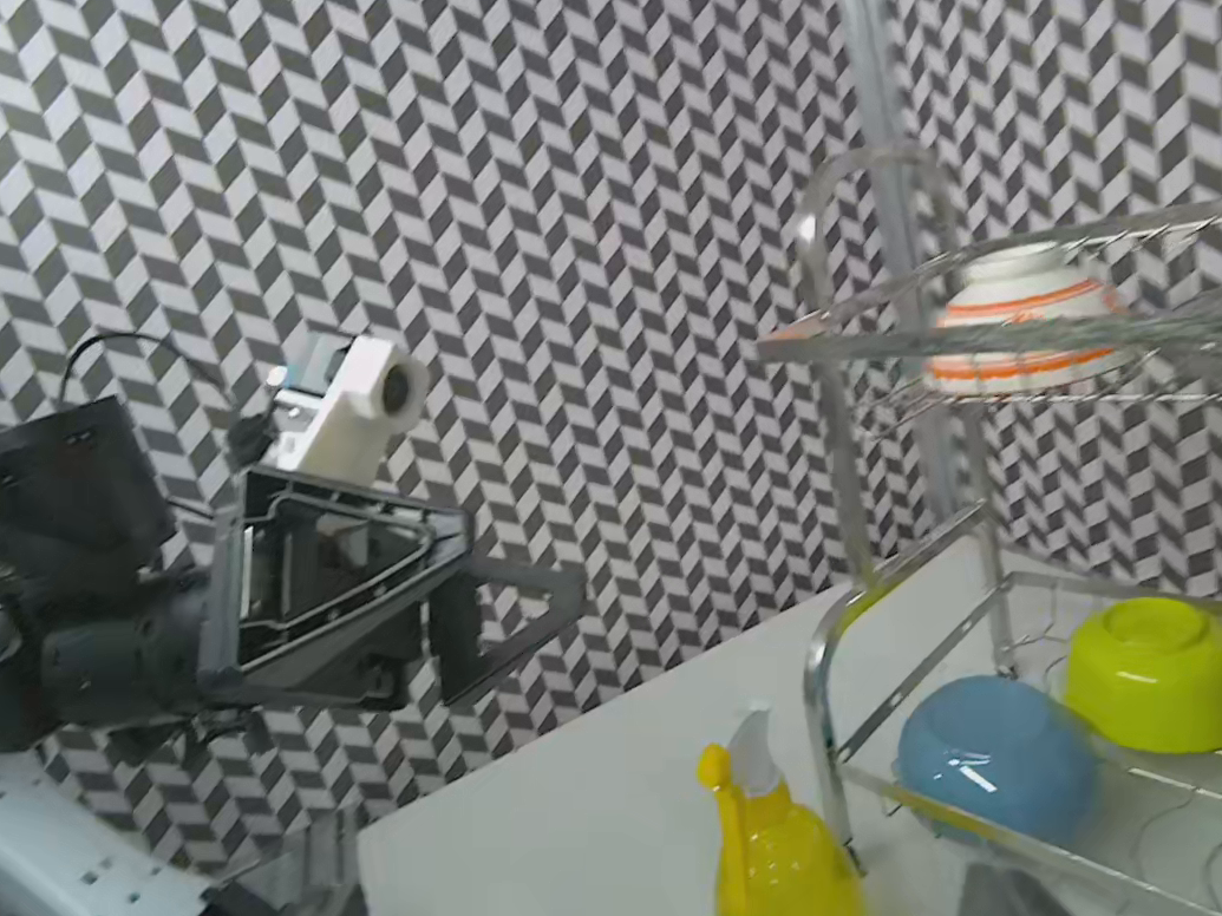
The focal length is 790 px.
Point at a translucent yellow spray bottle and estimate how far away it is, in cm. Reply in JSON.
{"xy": [795, 915], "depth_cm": 39.9}
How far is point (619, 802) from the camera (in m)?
0.63
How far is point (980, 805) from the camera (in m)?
0.44
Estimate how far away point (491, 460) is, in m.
0.75
